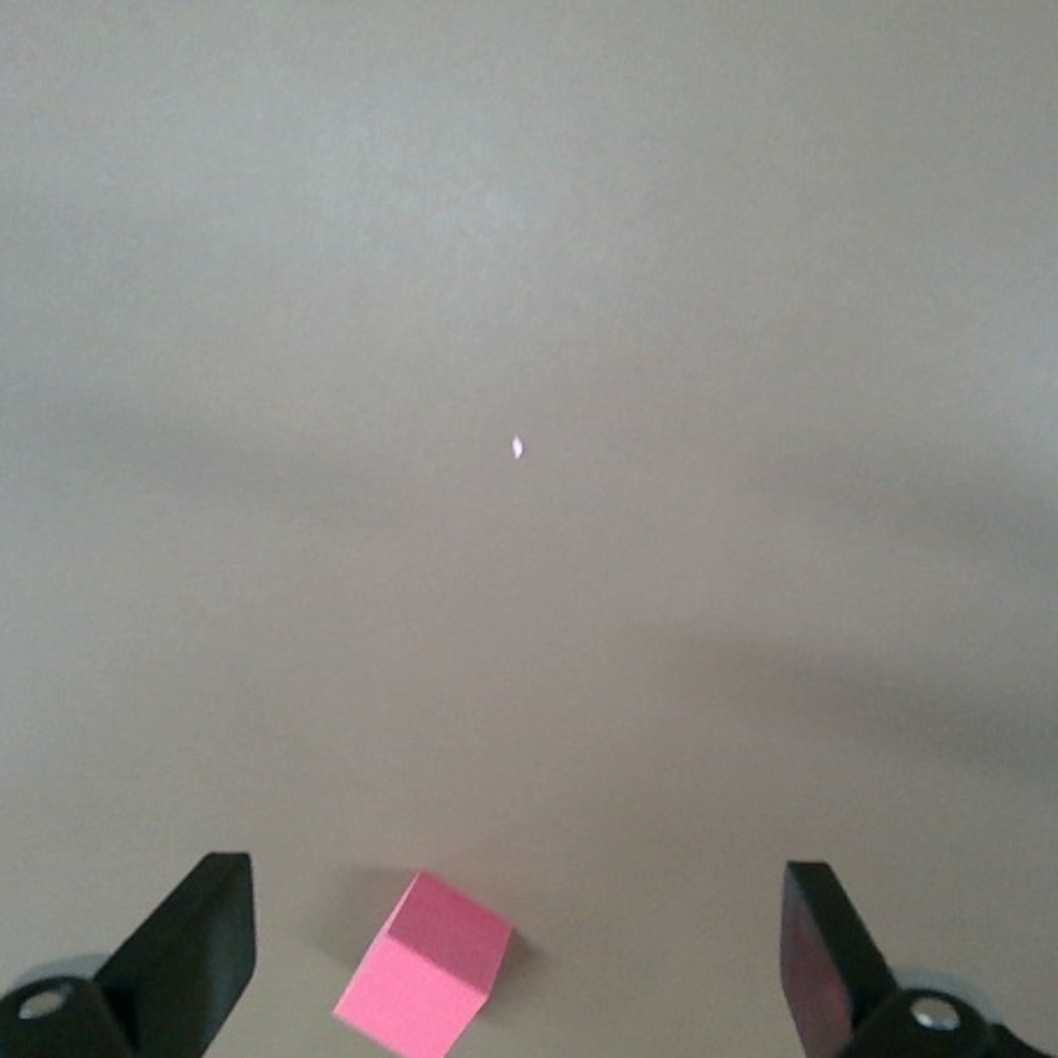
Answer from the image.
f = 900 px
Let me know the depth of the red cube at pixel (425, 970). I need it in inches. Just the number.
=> 17.5
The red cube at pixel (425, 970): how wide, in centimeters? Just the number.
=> 6.2
